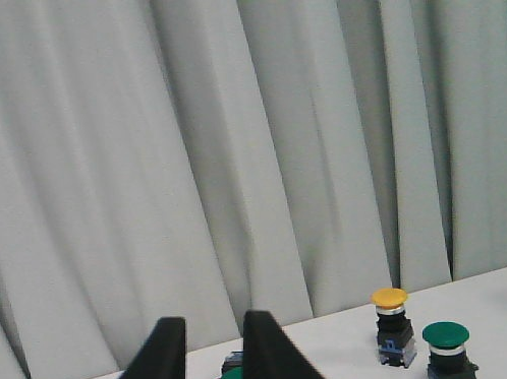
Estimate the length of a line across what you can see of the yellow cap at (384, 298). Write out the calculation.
Actual size ≈ 3.5 cm
Endpoints: (372, 298), (406, 298)
Apparent size = 406 - 372 = 34 px
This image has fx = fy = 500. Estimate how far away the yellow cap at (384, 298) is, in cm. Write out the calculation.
Depth = focal length * actual size / apparent size = 500 * 3.5 / 34 = 51.5 cm
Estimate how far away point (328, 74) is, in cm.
59.8
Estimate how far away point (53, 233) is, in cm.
61.7
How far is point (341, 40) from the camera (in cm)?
59.6
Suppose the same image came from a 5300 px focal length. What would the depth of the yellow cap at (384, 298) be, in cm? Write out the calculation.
Depth = focal length * actual size / apparent size = 5300 * 3.5 / 34 = 545.6 cm
